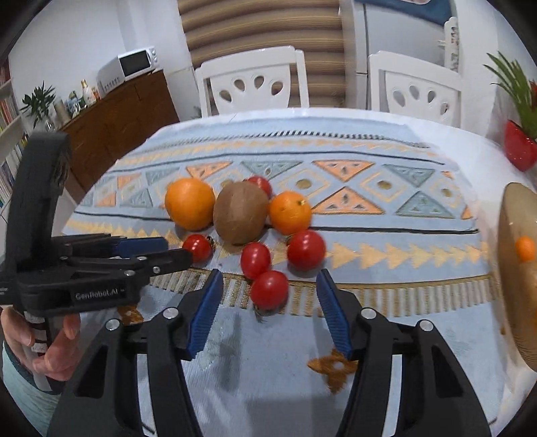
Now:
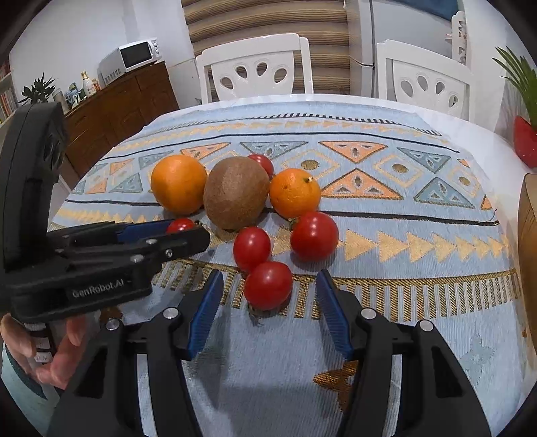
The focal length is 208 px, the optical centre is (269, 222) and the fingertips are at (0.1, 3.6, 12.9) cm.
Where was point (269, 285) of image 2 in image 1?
[270, 289]
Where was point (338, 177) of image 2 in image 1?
[328, 195]
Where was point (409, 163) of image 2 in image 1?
[394, 179]
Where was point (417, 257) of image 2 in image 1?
[395, 265]
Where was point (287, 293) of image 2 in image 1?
[285, 296]
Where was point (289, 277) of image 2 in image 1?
[286, 283]
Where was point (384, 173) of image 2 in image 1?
[370, 190]
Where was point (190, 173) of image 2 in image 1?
[200, 195]
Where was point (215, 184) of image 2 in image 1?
[224, 207]
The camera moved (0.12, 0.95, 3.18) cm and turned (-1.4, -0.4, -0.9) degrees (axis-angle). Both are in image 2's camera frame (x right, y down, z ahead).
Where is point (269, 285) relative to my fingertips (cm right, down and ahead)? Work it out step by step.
In image 1: (270, 289)
Lens distortion: small
With the camera's turn undone = (270, 289) rotated by (1.4, 0.4, 0.9) degrees = (270, 283)
Parallax in y = 283 - 285 = -2 px, too small to triangulate
Estimated depth ≈ 11.2 cm
Right of the camera = (x - centre x) * depth / focal length = (269 - 269) * 11.2 / 208 = 0.0 cm
Down from the camera = (y - centre y) * depth / focal length = (285 - 222) * 11.2 / 208 = 3.4 cm
Offset = (right, down, depth) - fingertips = (0.0, 3.4, 11.2) - (0.1, 3.6, 12.9) = (-0.1, -0.2, -1.7) cm
Is that point where the fingertips would close? yes
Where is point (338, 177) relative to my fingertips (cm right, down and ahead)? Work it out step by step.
In image 1: (328, 195)
Lens distortion: too large to triangulate
Estimated depth ≈ 19.3 cm
Right of the camera ≈ 6.8 cm
Down from the camera ≈ -4.4 cm
Offset = (right, down, depth) - fingertips = (6.8, -4.4, 19.3) - (0.1, 3.6, 12.9) = (6.7, -8.0, 6.4) cm
Is that point where the fingertips would close? no
